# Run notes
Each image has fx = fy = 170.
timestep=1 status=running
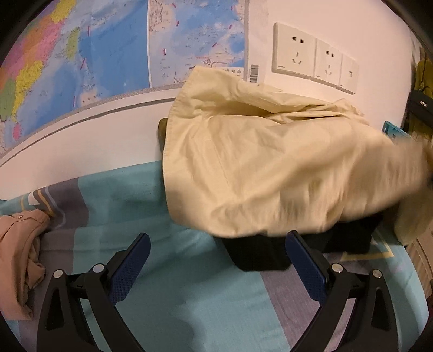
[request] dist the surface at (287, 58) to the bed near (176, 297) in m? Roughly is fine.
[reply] Looks like 0.35 m.
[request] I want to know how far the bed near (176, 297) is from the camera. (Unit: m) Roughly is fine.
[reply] The depth is 0.14 m.
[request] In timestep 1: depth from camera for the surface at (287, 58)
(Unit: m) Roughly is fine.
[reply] It's roughly 0.18 m from the lens.
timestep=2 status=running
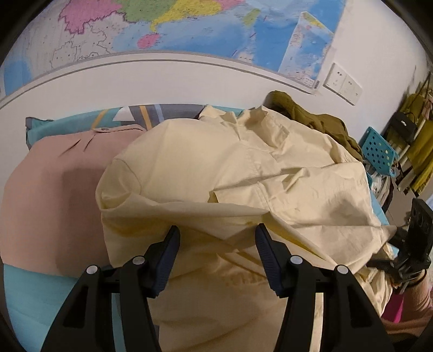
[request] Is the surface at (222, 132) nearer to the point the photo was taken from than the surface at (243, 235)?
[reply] Nope.
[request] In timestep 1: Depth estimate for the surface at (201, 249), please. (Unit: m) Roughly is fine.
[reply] The camera is 0.19 m from the surface at (201, 249).
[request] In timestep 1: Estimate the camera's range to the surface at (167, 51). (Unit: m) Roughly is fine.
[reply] Maybe 0.15 m.
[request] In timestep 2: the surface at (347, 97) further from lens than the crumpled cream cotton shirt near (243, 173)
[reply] Yep.
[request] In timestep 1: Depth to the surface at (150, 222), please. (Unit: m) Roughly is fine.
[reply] I'd estimate 0.21 m.
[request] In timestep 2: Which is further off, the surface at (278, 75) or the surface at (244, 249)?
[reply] The surface at (278, 75), it's more distant.
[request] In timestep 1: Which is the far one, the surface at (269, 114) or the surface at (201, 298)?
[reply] The surface at (269, 114), by depth.
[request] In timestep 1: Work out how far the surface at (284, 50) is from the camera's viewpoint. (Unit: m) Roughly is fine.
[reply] About 0.17 m from the camera.
